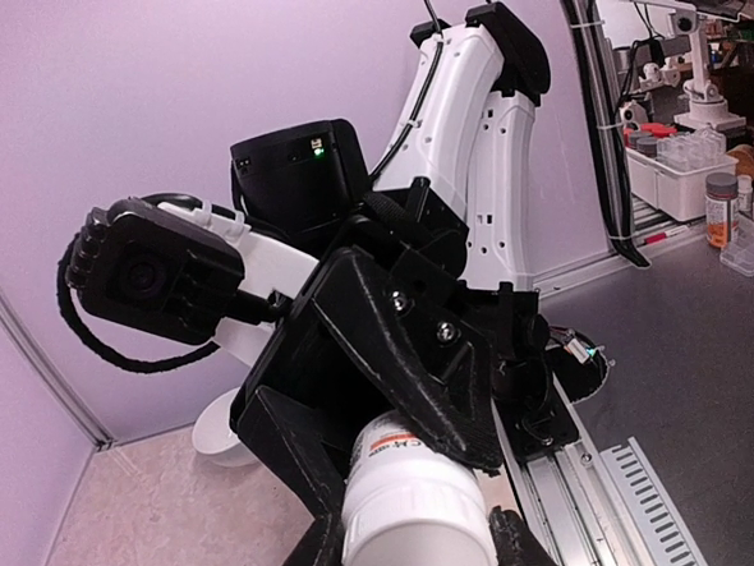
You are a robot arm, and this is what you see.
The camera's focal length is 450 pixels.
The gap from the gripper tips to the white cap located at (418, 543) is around 0.03 m.
